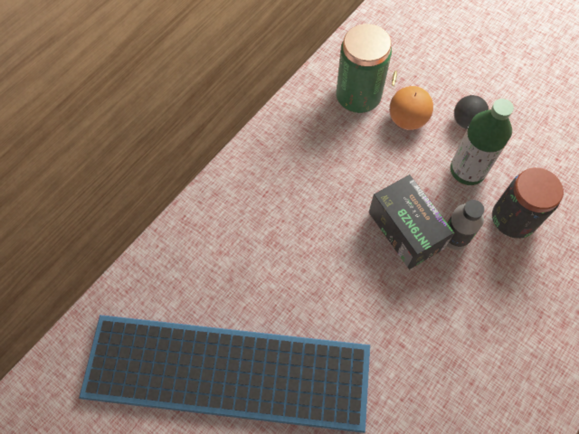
Question: How far off is the ball located at x=469, y=109 from the box located at x=410, y=221?
Answer: 25.8 cm

Question: Would the point at x=497, y=170 be farther from the viewpoint than the bottle located at x=465, y=223? (yes/no)
Answer: yes

Question: Which is nearer to the camera, would you say: the ball located at x=469, y=109 or the keyboard located at x=229, y=372?
Answer: the keyboard

Question: Need depth of the box located at x=410, y=221 from the camera.
Answer: 92.7 cm

Question: How far from the keyboard located at x=229, y=372 is the point at x=505, y=172?
Answer: 59.6 cm

